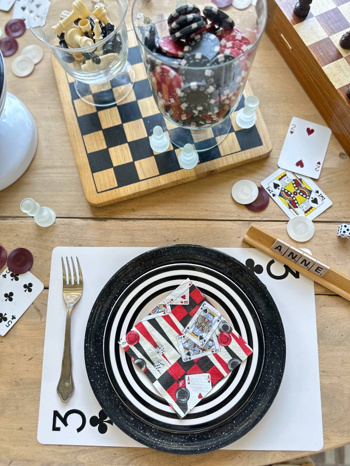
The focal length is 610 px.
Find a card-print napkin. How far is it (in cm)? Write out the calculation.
Location: (184, 347)
Endpoints: (176, 288), (192, 407)
Size in pixels = √((192 - 176)² + (407 - 288)²) = 120 px
Physical size ≈ 15.9 cm
Distance from the camera = focal length × physical size / size in pixels = 610 × 15.9 / 120 = 80.8 cm
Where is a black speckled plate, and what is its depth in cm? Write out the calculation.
Location: (139, 390)
Endpoints: (173, 246), (196, 452)
Size in pixels = √((196 - 173)² + (452 - 246)²) = 207 px
Physical size ≈ 27.0 cm
Distance from the camera = focal length × physical size / size in pixels = 610 × 27.0 / 207 = 79.6 cm
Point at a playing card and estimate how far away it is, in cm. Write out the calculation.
Location: (296, 194)
Endpoints: (265, 178), (325, 209)
Size in pixels = √((325 - 265)² + (209 - 178)²) = 68 px
Physical size ≈ 9.7 cm
Distance from the camera = focal length × physical size / size in pixels = 610 × 9.7 / 68 = 87.0 cm
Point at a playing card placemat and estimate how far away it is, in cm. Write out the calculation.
Location: (84, 406)
Endpoints: (44, 352), (317, 364)
Size in pixels = √((317 - 44)² + (364 - 352)²) = 273 px
Physical size ≈ 36.6 cm
Distance from the camera = focal length × physical size / size in pixels = 610 × 36.6 / 273 = 81.8 cm
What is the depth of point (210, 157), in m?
0.883
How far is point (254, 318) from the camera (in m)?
0.804
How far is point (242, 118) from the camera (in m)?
0.885
